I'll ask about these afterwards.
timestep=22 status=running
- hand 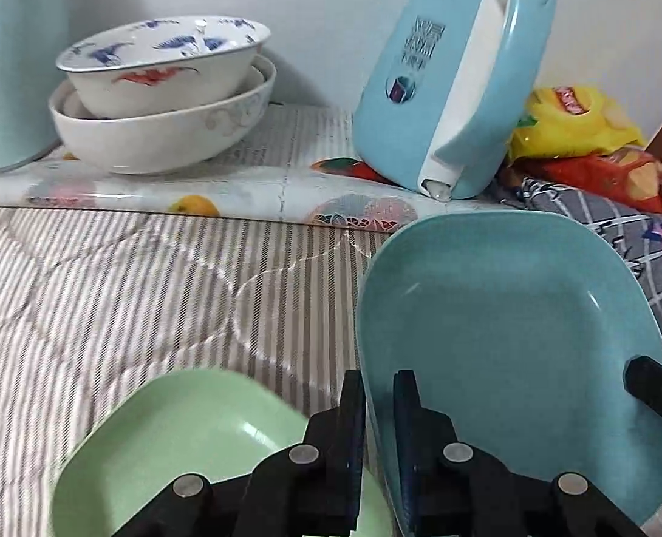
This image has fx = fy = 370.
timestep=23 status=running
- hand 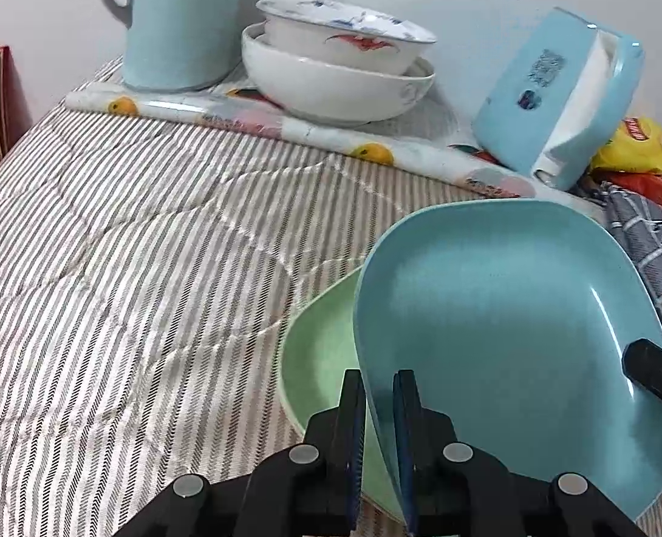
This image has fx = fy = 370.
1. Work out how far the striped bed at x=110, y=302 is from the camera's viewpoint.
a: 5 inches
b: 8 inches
b
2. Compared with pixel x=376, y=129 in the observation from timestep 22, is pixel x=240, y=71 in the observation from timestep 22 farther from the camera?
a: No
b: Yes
a
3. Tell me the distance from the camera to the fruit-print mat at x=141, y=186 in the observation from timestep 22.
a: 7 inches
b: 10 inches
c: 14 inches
b
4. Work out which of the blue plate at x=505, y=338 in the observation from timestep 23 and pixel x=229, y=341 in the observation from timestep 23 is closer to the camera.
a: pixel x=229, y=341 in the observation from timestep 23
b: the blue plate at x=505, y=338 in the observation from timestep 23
b
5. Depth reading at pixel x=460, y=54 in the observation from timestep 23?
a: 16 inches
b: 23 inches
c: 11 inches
a
